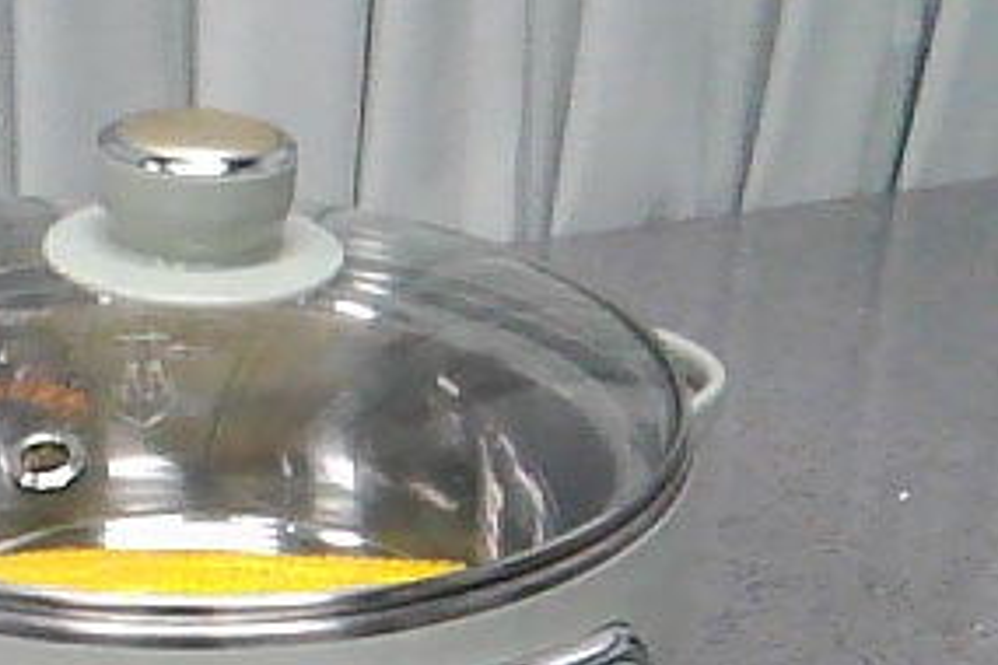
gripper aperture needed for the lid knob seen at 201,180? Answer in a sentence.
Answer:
The estimated width of the lid knob seen at 201,180 is 4.2 cm.
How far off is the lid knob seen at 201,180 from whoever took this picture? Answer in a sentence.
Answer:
The scene depth at the lid knob seen at 201,180 is 37.3 cm.
